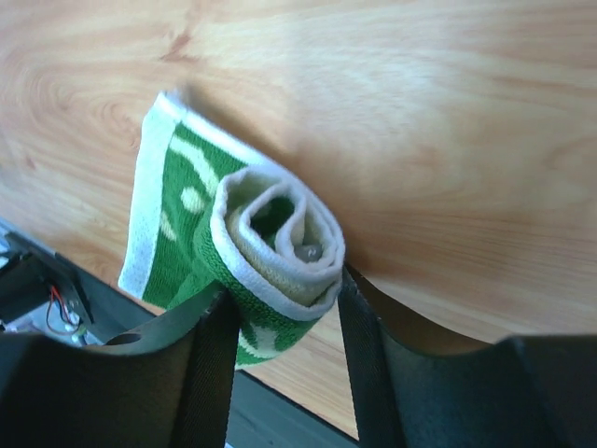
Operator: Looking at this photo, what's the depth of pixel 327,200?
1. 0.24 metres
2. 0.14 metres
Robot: 2. 0.14 metres
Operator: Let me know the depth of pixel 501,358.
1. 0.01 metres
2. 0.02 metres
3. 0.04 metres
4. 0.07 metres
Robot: 3. 0.04 metres
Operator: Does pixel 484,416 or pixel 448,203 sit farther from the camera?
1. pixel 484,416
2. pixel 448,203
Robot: 2. pixel 448,203
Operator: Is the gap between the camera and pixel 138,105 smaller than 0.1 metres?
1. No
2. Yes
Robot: 1. No
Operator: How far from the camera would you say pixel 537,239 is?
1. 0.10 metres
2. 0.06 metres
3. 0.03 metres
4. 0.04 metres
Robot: 1. 0.10 metres
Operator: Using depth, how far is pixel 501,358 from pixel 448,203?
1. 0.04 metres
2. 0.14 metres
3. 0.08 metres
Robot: 3. 0.08 metres
